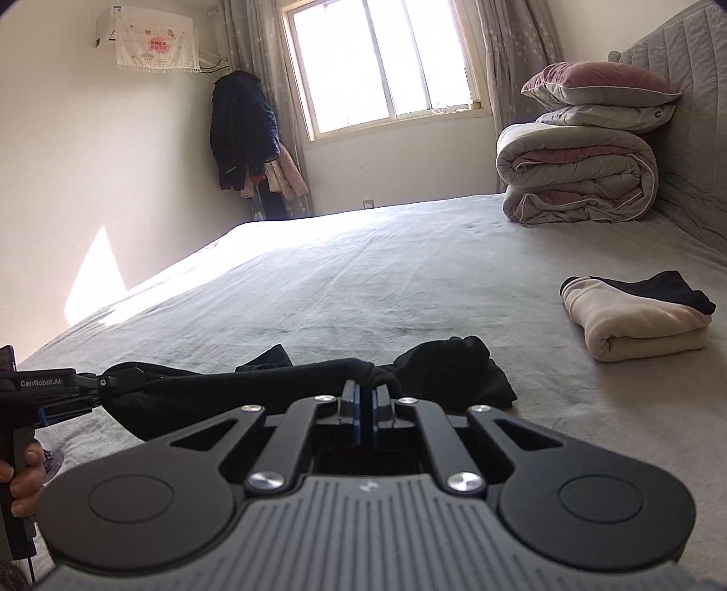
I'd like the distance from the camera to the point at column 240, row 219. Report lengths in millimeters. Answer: about 2616 millimeters
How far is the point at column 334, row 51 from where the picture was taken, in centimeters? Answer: about 218.8 centimeters
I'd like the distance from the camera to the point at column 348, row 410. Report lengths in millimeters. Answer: about 98 millimeters
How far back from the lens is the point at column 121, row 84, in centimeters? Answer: about 136.6 centimeters
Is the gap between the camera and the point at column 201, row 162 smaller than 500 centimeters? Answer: yes
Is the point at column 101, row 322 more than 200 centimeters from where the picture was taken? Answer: no
